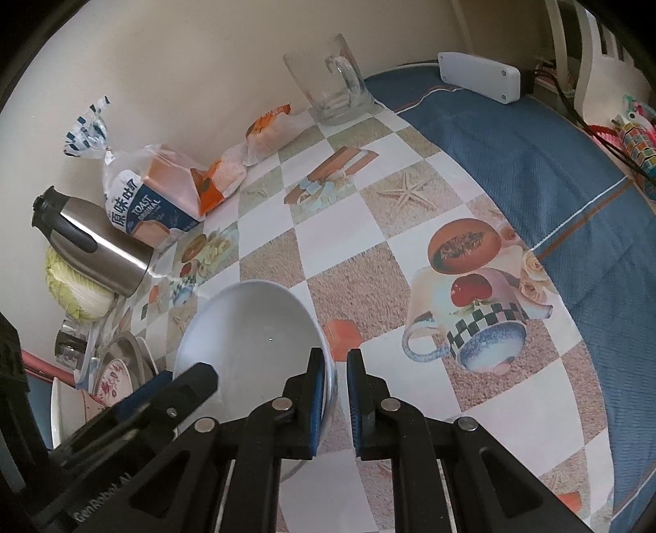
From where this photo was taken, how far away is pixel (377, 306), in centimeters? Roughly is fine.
I'd say 16 cm.
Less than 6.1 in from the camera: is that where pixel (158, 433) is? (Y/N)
Y
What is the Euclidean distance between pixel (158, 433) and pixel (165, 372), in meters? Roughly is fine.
Best guess: 0.09 m.
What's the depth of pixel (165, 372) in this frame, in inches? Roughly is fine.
6 in or so.
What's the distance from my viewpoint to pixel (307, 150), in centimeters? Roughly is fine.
The camera is 28 cm from pixel (307, 150).
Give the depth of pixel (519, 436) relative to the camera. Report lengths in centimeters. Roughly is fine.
Somewhere near 9 cm.
